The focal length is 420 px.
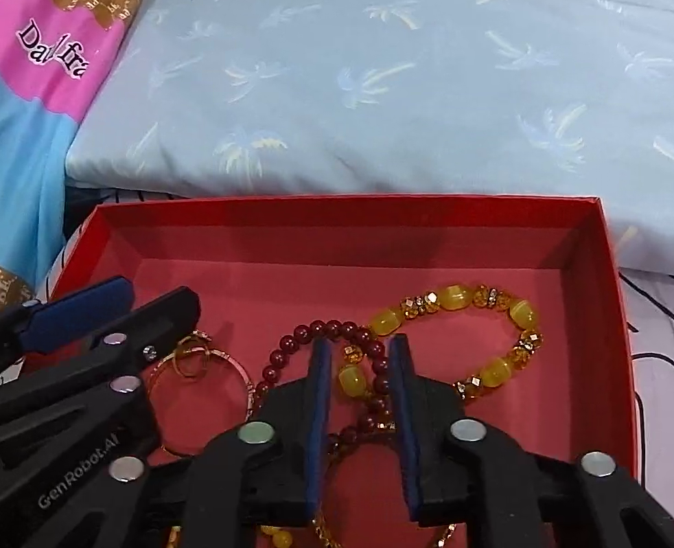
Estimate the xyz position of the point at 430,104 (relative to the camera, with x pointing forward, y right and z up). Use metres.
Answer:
(0.198, 0.046, 0.085)

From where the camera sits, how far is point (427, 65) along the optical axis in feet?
0.708

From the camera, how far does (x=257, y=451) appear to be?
7.5 cm

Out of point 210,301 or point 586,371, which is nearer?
point 586,371

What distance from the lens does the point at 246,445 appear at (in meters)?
0.076

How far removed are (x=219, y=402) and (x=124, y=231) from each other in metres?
0.107

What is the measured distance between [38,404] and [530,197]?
164mm

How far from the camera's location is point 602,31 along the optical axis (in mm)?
206

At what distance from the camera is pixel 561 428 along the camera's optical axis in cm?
13.9

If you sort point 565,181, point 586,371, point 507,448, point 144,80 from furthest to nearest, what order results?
point 144,80 → point 565,181 → point 586,371 → point 507,448

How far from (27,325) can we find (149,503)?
102 millimetres

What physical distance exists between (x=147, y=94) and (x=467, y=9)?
0.235m

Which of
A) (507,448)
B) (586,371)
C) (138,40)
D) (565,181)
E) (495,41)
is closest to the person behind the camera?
(507,448)

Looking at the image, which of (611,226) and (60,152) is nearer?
(611,226)

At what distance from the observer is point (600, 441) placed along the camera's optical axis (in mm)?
112

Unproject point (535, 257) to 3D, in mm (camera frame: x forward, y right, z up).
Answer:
(166, 83, 6)

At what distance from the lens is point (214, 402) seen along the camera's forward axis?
179 millimetres

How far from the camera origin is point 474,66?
0.208m

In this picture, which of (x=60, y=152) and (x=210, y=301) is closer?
(x=210, y=301)

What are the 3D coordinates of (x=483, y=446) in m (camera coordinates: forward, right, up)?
(0.073, 0.027, -0.033)

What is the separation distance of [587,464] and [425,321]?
114mm

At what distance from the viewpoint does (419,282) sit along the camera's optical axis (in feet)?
0.609

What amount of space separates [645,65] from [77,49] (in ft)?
1.519
